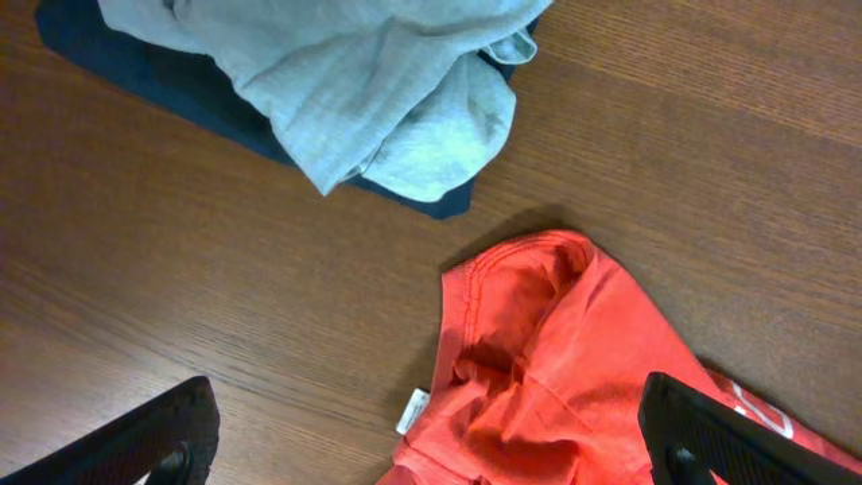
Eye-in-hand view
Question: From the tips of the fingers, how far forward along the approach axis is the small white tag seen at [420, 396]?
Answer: 14.4 centimetres.

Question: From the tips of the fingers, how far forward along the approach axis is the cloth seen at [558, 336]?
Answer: 13.7 centimetres.

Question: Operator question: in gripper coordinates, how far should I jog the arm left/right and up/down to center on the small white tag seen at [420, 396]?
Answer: 0.7 centimetres to the left, 14.5 centimetres down.

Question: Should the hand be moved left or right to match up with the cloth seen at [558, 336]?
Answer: Right.

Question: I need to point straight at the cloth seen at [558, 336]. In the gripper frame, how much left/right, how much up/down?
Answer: 7.5 centimetres to the right, 9.1 centimetres down.

